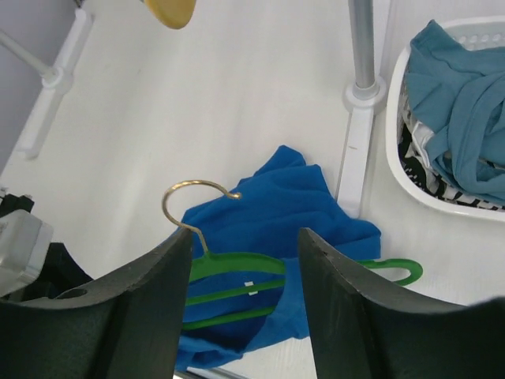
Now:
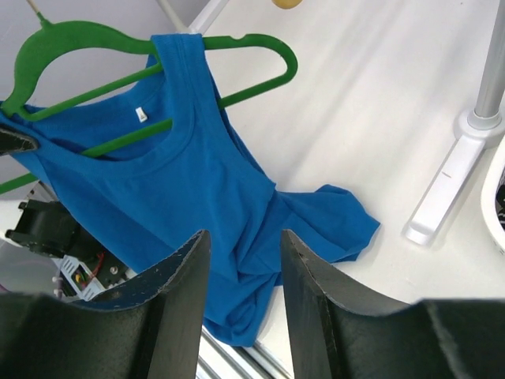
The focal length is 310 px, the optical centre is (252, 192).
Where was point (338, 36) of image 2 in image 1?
[216, 43]
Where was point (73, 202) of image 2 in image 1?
moved
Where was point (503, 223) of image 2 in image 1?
[410, 176]
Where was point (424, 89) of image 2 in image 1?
[309, 75]
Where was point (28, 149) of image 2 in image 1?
moved
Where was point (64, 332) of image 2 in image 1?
on the gripper
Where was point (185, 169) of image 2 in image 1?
moved
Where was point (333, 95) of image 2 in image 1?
[228, 100]
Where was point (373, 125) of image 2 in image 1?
[275, 120]
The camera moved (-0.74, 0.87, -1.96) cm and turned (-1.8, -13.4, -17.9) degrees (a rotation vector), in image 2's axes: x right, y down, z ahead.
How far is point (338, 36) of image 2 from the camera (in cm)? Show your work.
Match in image 1: (216, 43)
Lens distortion: small
Without the rotation = (216, 43) rotated by (1.8, 13.4, 17.9) degrees = (339, 36)
Parallax in x = 339 - 338 = 1 px, too small to triangulate
Depth by eye ~ 58.1 cm
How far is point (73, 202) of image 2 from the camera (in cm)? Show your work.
Match in image 1: it moved, so can't triangulate
Depth by eye ~ 35.8 cm
